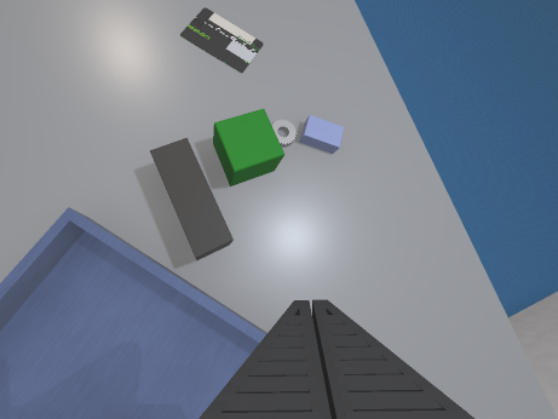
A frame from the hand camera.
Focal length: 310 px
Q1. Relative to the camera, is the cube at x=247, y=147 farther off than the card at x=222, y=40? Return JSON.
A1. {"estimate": false}

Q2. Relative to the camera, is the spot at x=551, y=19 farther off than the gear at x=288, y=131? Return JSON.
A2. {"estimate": true}

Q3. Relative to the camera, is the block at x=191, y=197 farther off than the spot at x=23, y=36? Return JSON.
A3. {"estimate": false}

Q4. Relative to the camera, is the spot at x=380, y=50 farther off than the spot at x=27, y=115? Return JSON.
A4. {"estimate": true}

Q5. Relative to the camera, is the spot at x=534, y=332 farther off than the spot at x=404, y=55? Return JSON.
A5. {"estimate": false}

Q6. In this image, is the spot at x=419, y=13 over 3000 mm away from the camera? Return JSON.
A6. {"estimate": false}

